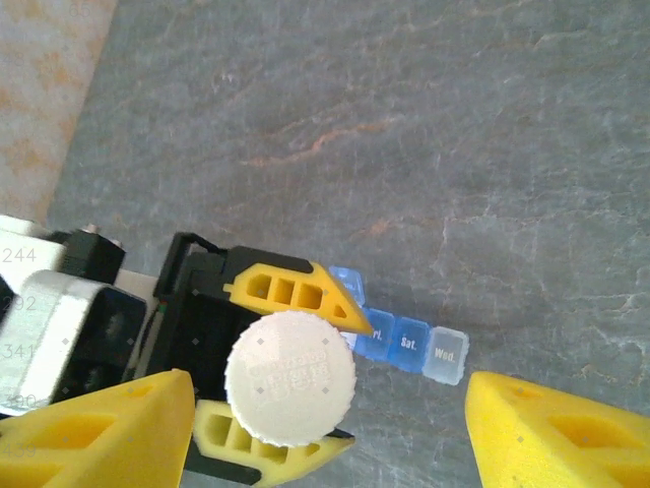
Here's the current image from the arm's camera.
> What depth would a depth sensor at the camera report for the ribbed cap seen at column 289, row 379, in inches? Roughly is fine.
5 in.
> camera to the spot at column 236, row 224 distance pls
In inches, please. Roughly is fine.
17 in.
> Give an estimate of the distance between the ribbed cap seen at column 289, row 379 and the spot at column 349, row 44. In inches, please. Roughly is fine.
15 in.
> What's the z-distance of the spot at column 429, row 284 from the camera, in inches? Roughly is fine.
13 in.
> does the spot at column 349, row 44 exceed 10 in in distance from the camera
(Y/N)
Y.
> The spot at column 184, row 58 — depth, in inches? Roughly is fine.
21 in.
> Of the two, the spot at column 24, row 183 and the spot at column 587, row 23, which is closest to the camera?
The spot at column 587, row 23.
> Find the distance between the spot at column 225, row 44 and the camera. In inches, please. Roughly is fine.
20 in.
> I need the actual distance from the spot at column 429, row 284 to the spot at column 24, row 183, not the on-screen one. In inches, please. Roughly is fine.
26 in.
